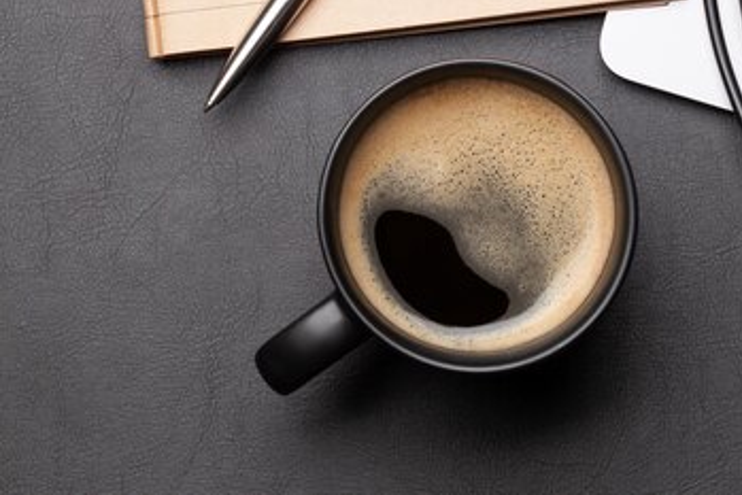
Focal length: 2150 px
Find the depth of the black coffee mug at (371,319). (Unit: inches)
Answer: 21.1 in.
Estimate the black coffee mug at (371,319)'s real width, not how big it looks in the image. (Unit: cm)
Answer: 7.6 cm.
